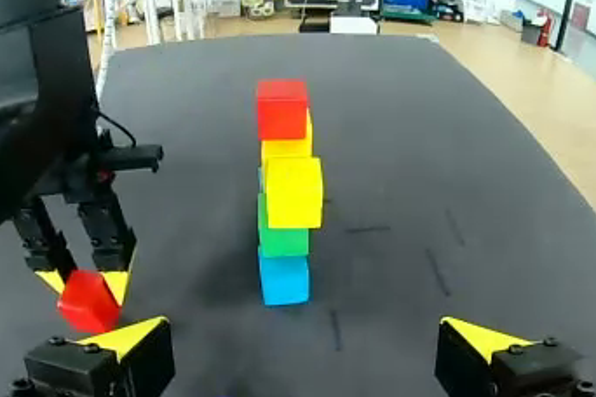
width of the top red cube located at (281,110)? Answer: 0.031 meters
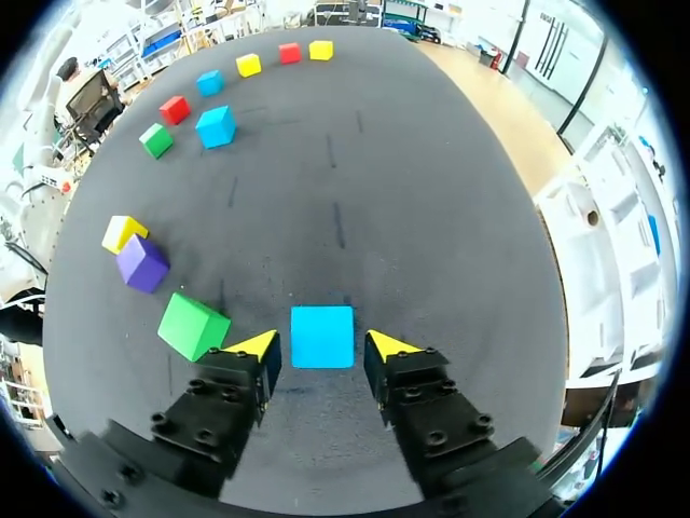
width of the light-blue cube located at (322,326)? Answer: 0.030 meters
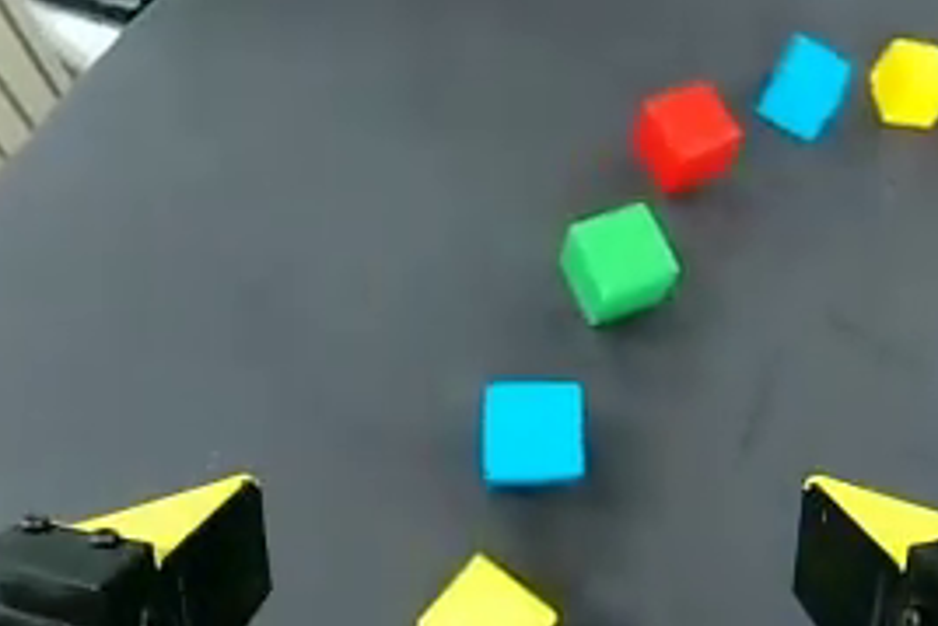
width of the blue cube located at (533,428)? Answer: 0.033 meters
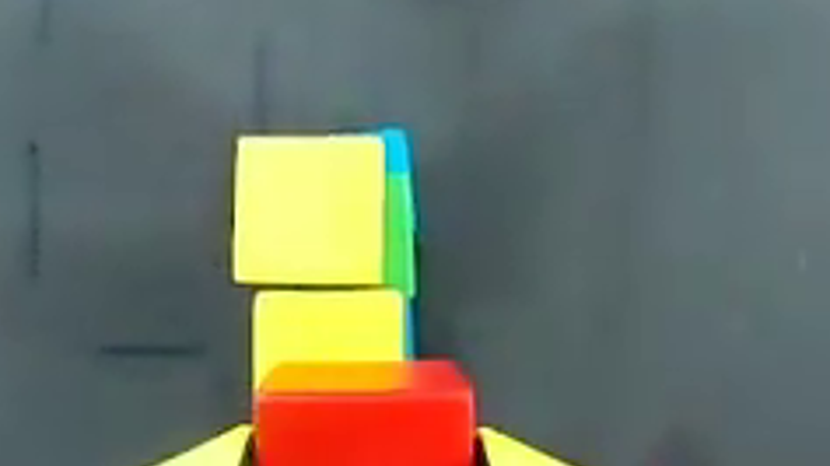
width of the yellow cubes located at (313,211)? Answer: 0.030 meters
